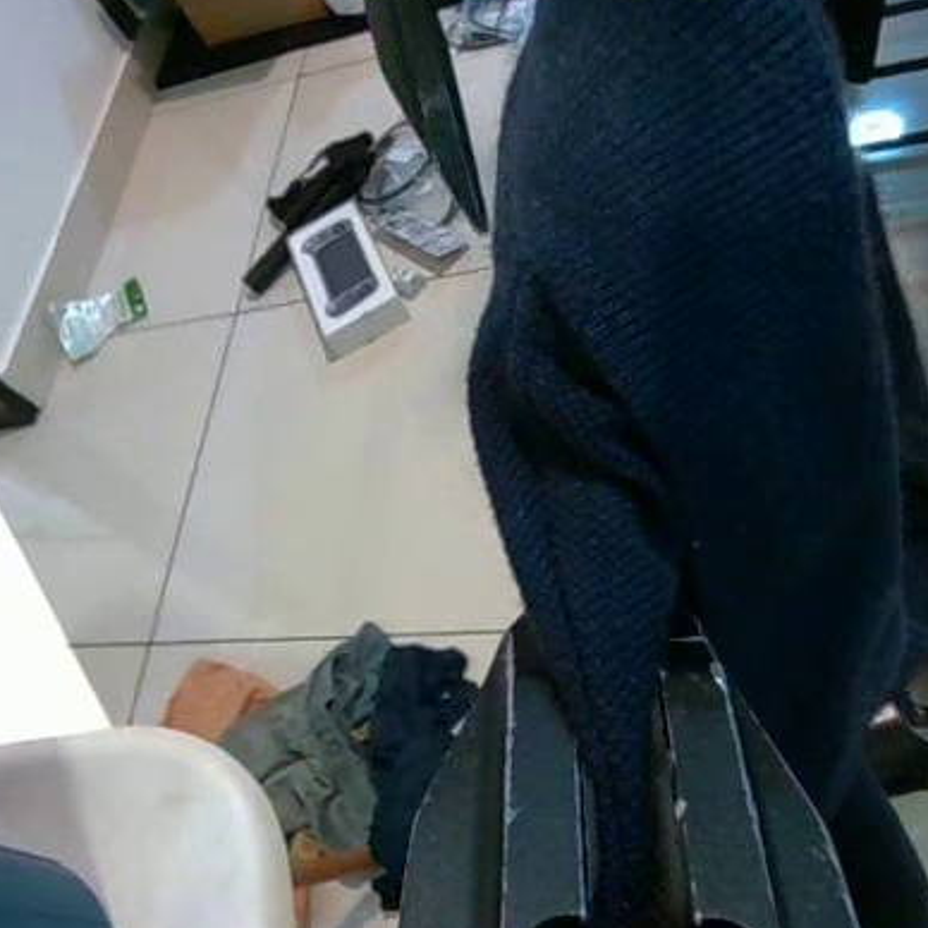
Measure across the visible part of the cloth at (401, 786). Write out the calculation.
Actual size ~ 25.2 cm
Endpoints: (376, 890), (435, 651)
Apparent size = sqrt((435 - 376)**2 + (890 - 651)**2) = 246 px
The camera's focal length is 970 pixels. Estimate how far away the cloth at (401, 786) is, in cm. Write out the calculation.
Distance = focal length * actual size / apparent size = 970 * 25.2 / 246 = 99.4 cm
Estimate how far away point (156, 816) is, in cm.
71.5
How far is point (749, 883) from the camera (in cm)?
6.7
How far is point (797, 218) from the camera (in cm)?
8.5
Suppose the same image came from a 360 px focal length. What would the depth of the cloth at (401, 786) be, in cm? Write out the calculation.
Distance = focal length * actual size / apparent size = 360 * 25.2 / 246 = 36.9 cm
